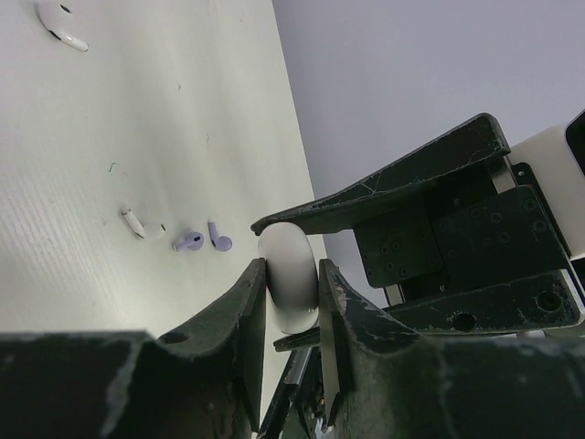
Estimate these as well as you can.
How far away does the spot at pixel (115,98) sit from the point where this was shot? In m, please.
That's 0.250m.
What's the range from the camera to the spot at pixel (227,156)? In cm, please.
Close to 40.2cm.
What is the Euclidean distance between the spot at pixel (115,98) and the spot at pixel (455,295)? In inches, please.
Best guess: 9.8in.
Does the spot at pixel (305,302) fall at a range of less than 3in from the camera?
no
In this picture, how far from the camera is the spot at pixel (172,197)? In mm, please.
Its depth is about 297mm.
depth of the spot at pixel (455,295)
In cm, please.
The depth is 15.3cm.
